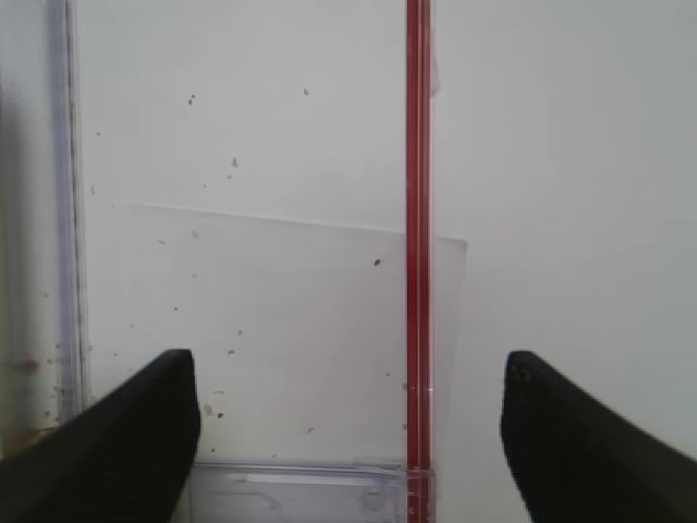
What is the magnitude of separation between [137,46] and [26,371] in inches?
6.40

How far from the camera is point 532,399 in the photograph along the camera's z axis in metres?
0.102

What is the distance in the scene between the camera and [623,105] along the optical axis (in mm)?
230

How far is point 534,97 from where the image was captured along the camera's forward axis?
23.3 centimetres

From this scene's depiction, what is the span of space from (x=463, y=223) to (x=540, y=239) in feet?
0.113

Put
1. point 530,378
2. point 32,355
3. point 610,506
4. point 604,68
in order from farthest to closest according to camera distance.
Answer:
point 32,355, point 604,68, point 530,378, point 610,506

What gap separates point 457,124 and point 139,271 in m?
0.161

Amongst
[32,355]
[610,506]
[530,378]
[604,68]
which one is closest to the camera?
[610,506]

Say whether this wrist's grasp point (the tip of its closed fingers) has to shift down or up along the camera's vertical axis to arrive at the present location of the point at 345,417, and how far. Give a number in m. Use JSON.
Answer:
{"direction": "down", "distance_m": 0.047}

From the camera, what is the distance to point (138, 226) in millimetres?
249

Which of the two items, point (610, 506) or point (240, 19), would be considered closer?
point (610, 506)

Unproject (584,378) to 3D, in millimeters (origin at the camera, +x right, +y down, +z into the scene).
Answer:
(103, 59, 238)

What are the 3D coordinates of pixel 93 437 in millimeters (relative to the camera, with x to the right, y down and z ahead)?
(-39, 29, 81)

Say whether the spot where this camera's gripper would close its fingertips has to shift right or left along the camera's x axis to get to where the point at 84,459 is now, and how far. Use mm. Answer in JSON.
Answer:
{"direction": "left", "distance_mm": 37}

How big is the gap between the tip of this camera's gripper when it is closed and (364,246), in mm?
127

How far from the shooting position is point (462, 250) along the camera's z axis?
0.784ft

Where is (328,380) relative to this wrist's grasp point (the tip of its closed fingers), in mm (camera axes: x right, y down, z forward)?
(-11, 30, 128)

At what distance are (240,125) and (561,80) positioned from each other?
0.143 metres

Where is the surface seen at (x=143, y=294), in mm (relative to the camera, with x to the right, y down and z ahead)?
(-98, 23, 251)

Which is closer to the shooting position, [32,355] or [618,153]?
[618,153]

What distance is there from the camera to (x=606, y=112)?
0.231m

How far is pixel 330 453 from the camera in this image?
9.79 inches

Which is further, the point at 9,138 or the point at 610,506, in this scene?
the point at 9,138

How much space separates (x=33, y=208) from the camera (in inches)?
9.93

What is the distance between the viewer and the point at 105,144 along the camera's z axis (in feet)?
0.814

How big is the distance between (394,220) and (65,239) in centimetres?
15.5

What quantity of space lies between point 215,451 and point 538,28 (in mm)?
241
